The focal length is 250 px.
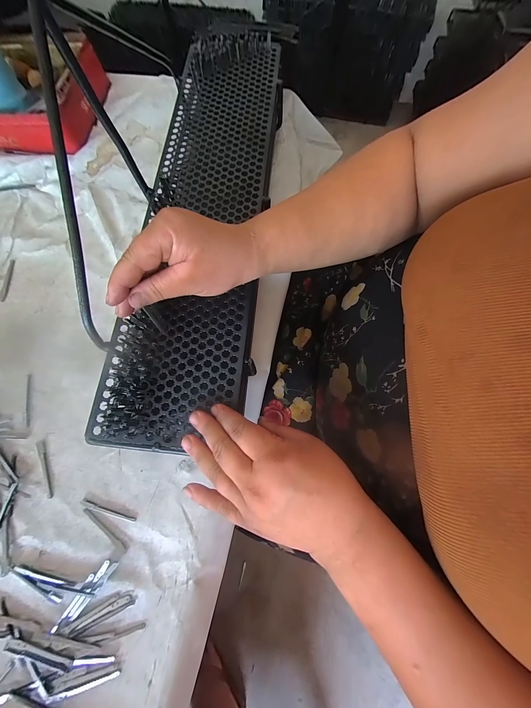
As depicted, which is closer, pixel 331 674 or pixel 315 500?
pixel 315 500

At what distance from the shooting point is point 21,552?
0.279m

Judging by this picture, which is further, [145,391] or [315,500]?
[145,391]

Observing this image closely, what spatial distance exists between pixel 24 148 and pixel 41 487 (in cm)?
53.3

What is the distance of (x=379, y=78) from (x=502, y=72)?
4.226 ft

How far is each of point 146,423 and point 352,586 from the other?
21.4 cm

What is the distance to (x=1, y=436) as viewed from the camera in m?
0.309

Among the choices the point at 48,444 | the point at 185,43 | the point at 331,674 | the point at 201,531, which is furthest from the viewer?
the point at 185,43

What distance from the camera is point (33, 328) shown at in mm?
345

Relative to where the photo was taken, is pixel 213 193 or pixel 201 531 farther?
pixel 213 193

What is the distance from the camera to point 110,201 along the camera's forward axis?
1.320 feet

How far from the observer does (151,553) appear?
0.914 ft

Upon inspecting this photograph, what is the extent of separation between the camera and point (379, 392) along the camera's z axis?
24.4 centimetres

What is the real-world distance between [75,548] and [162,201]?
16.49 inches

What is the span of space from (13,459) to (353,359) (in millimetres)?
418

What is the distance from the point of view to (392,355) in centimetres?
24.1

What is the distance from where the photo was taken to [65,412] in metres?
0.318

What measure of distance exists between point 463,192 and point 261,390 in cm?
28.8

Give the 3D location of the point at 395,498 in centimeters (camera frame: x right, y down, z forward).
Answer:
(11.7, 13.0, 22.8)

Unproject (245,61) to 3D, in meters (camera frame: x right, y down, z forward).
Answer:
(-0.030, -0.442, 0.382)

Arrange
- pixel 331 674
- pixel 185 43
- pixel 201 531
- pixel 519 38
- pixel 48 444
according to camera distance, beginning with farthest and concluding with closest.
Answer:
1. pixel 185 43
2. pixel 519 38
3. pixel 331 674
4. pixel 48 444
5. pixel 201 531

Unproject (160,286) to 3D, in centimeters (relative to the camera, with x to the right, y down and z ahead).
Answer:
(-8.9, -5.7, 21.4)

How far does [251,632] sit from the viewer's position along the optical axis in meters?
0.659
